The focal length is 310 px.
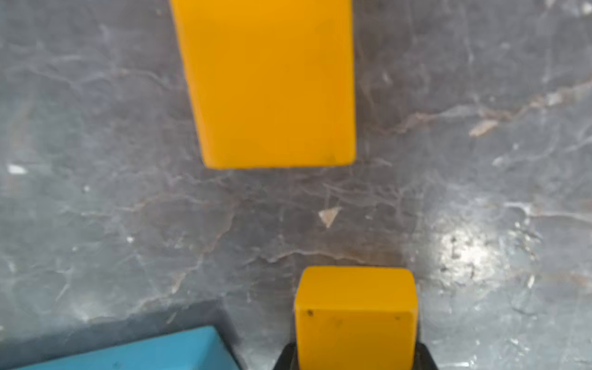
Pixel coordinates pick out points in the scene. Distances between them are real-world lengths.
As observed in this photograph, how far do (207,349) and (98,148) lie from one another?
5.7 centimetres

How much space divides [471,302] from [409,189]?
0.127 feet

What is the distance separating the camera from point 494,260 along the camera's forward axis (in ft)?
0.248

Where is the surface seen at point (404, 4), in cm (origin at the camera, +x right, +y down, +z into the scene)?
(2.2, -3.4, 5.9)

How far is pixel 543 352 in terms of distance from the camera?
0.084 m

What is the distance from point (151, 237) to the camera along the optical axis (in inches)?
3.58

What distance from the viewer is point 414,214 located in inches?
2.95

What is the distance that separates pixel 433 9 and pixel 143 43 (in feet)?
0.198

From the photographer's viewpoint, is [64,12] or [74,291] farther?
[74,291]

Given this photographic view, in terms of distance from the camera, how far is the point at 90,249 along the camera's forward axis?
0.314 feet

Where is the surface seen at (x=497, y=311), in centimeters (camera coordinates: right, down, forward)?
(5.9, 3.4, 8.1)

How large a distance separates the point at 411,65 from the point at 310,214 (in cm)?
4.1

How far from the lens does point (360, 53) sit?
0.211ft

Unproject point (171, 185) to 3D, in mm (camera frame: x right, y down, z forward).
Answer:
(-29, 0, 84)

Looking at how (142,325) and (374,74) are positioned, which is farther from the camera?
(142,325)

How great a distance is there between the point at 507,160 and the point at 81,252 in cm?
11.3

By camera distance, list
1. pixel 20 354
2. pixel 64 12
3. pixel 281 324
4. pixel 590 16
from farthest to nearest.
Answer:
1. pixel 20 354
2. pixel 281 324
3. pixel 64 12
4. pixel 590 16

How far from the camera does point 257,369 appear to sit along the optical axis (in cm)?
10.4

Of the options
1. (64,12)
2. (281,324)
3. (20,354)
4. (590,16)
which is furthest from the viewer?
(20,354)

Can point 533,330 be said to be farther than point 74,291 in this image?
No

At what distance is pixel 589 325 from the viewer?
7.8 cm

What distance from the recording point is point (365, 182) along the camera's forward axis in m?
0.074
